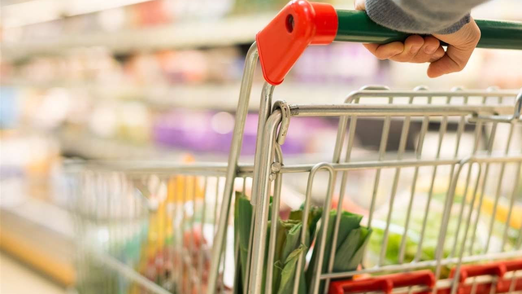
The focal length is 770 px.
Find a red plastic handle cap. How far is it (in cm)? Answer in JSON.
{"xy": [293, 36], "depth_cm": 73.6}
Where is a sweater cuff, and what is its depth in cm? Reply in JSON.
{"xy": [398, 15], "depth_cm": 73.3}
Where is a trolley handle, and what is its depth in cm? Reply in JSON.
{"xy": [364, 29], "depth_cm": 75.5}
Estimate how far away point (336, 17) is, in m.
0.744
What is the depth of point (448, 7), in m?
0.688
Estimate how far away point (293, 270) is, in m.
0.859
